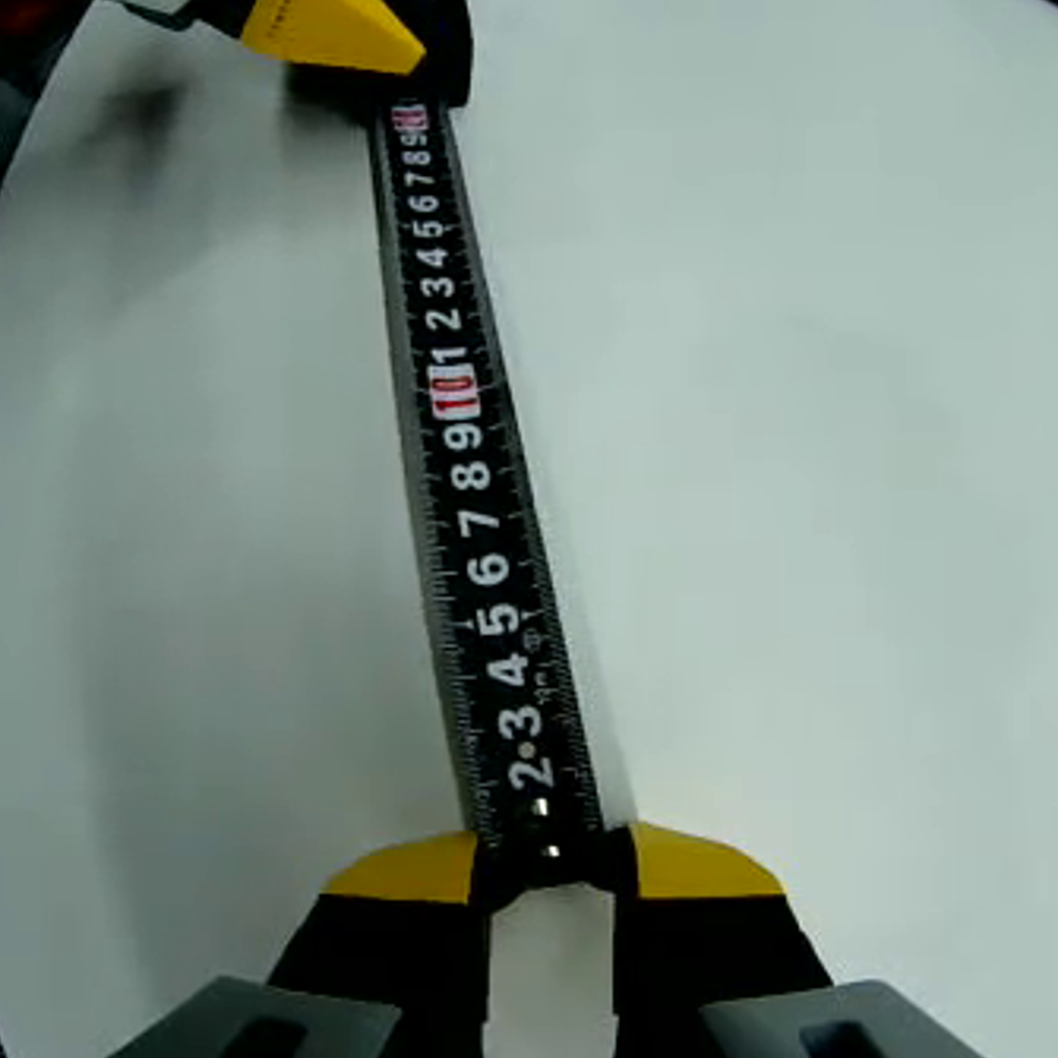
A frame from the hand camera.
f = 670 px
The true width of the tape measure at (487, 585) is 2.2 cm.
